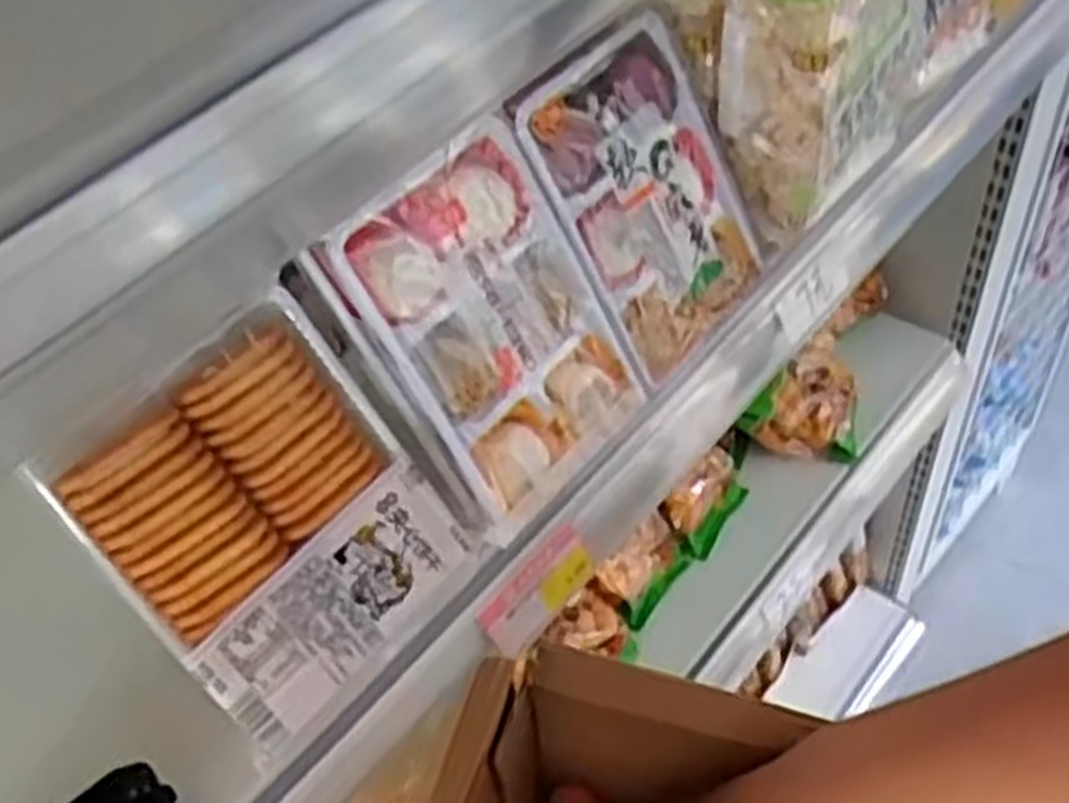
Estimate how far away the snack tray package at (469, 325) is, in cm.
52.6
